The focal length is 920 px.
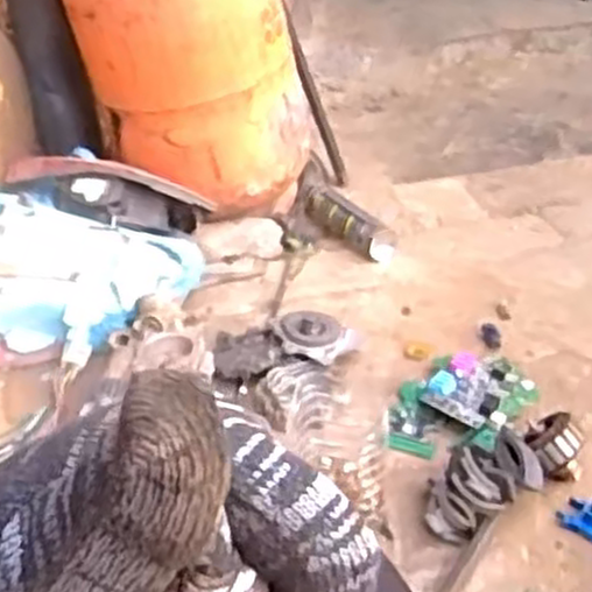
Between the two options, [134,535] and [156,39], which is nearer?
[134,535]

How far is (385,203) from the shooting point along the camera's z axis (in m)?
1.495

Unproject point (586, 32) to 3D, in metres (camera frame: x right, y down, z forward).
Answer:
(0.575, -0.523, 1.779)

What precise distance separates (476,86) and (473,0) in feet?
0.895

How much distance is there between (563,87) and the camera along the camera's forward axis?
1.712m

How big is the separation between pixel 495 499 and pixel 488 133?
877 mm

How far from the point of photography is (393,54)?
71.35 inches

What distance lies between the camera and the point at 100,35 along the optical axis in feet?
4.173

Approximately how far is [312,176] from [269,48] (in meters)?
0.282

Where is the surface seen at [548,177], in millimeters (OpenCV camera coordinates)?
(413, -195, 1487)

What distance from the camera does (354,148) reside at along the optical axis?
64.79 inches

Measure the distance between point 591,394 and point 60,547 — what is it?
98.9cm

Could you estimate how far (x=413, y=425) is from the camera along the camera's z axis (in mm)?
1041

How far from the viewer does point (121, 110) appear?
4.435ft

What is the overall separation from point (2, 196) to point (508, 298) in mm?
705

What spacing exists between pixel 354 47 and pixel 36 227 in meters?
0.863

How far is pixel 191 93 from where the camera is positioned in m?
1.292

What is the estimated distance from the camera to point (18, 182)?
1.296m

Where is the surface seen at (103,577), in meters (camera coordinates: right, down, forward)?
(-0.035, 0.051, 0.171)
